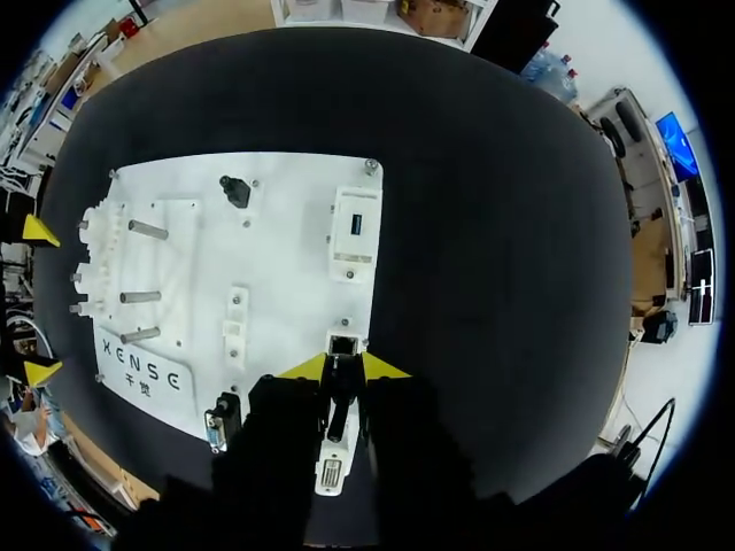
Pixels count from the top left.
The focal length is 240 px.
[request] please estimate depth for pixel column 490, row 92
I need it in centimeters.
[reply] Around 19.1 centimeters.
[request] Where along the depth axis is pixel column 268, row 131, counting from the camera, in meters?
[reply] Depth: 0.175 meters.
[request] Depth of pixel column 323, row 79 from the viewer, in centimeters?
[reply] Maybe 18.1 centimeters.
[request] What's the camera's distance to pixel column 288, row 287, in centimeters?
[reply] Around 16.1 centimeters.
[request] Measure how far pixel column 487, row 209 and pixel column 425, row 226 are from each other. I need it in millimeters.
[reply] I'd say 62 millimeters.
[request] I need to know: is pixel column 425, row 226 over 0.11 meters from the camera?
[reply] Yes.
